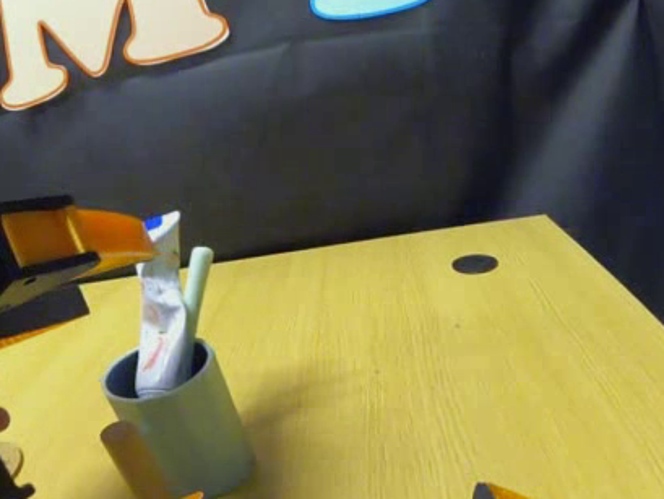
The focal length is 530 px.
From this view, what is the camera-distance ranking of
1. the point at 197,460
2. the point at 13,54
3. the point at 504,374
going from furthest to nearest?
the point at 13,54, the point at 504,374, the point at 197,460

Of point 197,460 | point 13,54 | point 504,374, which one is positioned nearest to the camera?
point 197,460

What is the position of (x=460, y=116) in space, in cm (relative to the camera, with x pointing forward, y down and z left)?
(73.3, -22.5, -18.8)

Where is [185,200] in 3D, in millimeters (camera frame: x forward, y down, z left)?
(759, -84, 219)

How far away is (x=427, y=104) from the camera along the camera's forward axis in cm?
72.5

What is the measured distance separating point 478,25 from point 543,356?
555 millimetres

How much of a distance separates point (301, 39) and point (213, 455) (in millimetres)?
620

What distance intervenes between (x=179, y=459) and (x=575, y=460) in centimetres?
25.2

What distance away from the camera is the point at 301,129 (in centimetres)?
73.0

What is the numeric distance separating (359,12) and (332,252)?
1.308 feet

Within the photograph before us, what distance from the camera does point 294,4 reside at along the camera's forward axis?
2.193 ft

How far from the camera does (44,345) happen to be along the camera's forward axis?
1.961 ft

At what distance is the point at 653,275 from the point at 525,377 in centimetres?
61.2

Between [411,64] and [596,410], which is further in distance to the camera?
[411,64]

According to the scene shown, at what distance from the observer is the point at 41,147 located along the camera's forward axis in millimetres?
708

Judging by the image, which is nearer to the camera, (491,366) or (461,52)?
(491,366)

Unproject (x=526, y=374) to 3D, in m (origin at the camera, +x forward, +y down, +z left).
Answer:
(0.381, 0.111, -0.154)

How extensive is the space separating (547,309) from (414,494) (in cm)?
27.1

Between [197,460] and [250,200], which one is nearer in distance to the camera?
[197,460]

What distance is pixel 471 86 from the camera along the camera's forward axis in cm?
71.8

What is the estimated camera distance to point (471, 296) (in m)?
0.53

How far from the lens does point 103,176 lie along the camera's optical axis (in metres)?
0.73

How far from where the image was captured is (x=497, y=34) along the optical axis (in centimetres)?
68.8
